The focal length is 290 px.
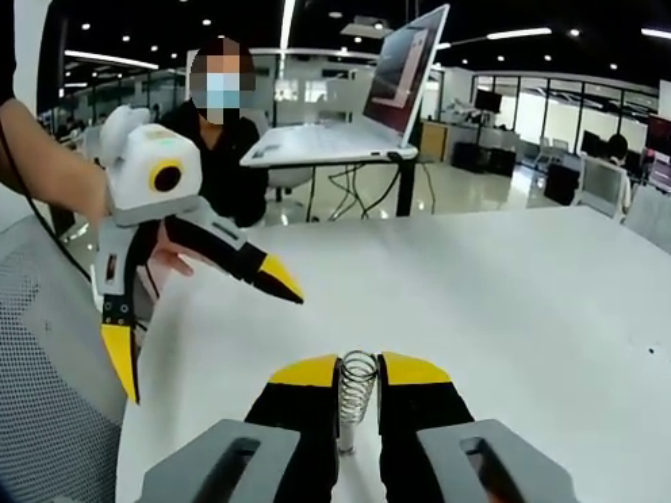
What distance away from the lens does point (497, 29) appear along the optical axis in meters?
3.267

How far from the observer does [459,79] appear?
4.795 m

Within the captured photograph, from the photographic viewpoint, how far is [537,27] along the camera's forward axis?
8.625ft

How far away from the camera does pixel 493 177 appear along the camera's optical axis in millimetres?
4230

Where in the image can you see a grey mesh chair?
(12,360)

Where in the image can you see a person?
(223,157)

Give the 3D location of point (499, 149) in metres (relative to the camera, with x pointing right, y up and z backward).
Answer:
(2.901, 1.775, -4.234)

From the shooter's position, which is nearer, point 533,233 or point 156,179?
point 156,179

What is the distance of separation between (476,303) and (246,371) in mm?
282

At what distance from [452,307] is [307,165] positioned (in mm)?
284

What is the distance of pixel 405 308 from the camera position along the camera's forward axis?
0.329 metres

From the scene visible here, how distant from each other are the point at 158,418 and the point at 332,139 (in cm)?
48.8

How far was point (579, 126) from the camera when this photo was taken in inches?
136.97

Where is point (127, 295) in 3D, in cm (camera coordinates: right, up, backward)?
(-12.3, -2.8, -13.6)

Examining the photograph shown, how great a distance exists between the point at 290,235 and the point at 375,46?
5.906 m

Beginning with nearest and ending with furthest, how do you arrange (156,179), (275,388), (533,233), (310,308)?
(275,388) → (156,179) → (310,308) → (533,233)

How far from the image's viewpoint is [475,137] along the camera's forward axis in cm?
444.2

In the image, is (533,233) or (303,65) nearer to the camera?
(533,233)

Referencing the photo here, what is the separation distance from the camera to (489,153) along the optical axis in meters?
4.262
